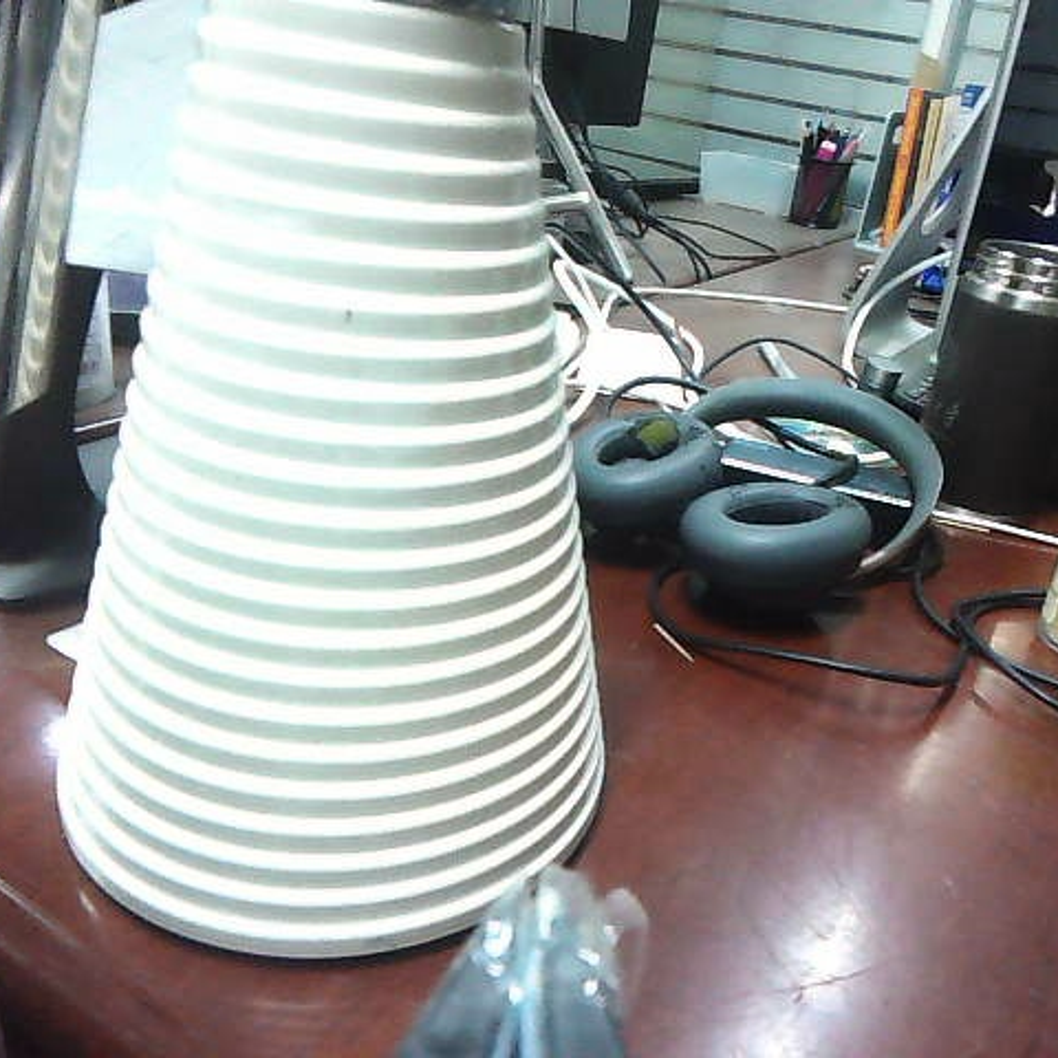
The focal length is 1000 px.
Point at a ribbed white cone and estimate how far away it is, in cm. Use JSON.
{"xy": [340, 510], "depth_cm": 23.7}
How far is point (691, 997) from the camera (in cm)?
27.6
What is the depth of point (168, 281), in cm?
23.7
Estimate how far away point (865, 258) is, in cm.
135.1
